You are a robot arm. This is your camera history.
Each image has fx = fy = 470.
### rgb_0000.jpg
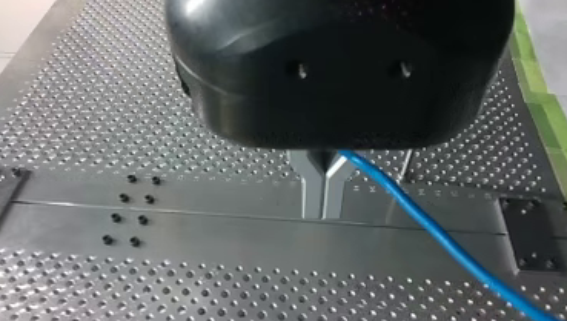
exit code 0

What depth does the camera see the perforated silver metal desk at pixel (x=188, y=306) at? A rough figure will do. About 0.46 metres.
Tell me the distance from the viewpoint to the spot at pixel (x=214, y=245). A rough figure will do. 0.51 metres.
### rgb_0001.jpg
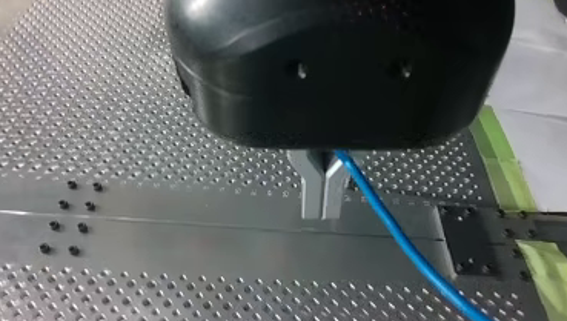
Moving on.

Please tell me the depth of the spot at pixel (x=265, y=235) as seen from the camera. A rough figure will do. Around 0.53 metres.
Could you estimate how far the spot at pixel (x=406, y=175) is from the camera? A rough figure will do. Roughly 0.62 metres from the viewpoint.
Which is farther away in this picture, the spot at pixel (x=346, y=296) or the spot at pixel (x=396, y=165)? I'd go with the spot at pixel (x=396, y=165).
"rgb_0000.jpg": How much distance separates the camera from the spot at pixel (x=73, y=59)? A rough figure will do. Depth: 0.75 metres.
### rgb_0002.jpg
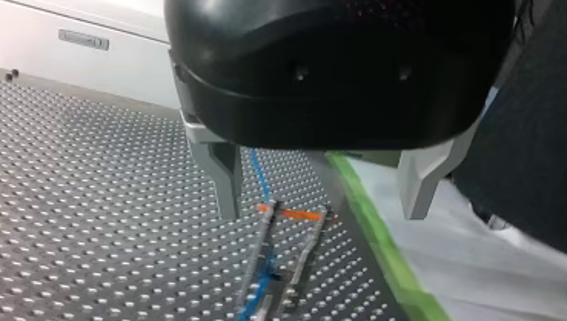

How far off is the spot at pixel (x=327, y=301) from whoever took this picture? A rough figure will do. Its depth is about 0.44 metres.
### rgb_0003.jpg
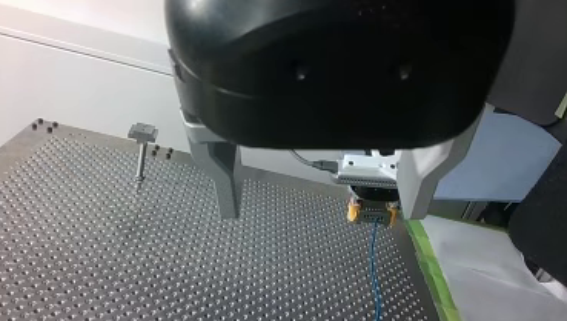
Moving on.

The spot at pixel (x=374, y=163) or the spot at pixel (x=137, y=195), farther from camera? The more distant is the spot at pixel (x=137, y=195).
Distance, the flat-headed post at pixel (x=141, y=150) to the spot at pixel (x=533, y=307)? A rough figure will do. ~0.79 metres
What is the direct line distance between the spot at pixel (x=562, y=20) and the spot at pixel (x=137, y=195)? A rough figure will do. About 1.24 metres, straight-line.
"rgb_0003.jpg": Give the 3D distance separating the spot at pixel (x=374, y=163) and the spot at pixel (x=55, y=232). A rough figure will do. They're about 0.48 metres apart.
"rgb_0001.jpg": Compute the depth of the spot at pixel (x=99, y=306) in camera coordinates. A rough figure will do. 0.46 metres or so.
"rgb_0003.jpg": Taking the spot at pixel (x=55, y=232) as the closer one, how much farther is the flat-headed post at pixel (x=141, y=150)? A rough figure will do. Estimated 0.17 metres.
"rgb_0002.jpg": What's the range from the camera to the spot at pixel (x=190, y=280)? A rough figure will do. That's 0.41 metres.
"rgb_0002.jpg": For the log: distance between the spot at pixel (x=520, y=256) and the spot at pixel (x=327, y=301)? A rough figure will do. Roughly 0.44 metres.
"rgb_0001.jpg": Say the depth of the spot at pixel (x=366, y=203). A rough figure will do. Looks like 0.58 metres.
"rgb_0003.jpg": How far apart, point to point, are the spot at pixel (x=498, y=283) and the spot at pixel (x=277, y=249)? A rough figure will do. About 0.46 metres apart.
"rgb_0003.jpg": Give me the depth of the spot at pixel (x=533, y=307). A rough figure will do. Maybe 0.87 metres.
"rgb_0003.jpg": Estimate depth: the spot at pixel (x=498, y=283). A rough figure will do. Looks like 0.91 metres.
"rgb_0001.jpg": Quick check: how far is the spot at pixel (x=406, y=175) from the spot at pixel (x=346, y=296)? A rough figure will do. Straight line: 0.20 metres.
